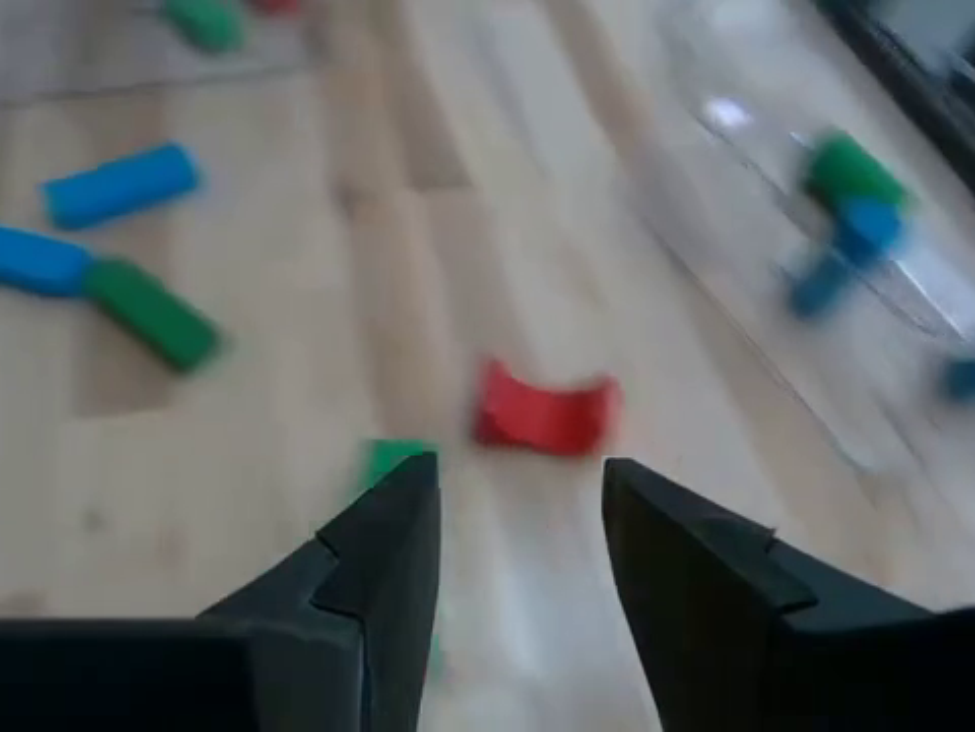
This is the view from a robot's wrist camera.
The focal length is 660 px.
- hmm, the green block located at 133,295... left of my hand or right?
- Left.
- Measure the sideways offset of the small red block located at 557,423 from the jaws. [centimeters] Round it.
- Right by 3 cm.
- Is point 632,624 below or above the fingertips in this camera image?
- Below.
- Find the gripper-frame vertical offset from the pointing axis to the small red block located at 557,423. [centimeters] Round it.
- Down by 7 cm.
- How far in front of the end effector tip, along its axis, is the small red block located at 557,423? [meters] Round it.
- 0.18 m.
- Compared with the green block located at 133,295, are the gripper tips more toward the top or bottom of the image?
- Bottom.
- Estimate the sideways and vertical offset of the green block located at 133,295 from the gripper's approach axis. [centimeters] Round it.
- Left by 17 cm / down by 2 cm.
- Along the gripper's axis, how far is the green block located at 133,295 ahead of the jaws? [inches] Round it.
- 8 in.
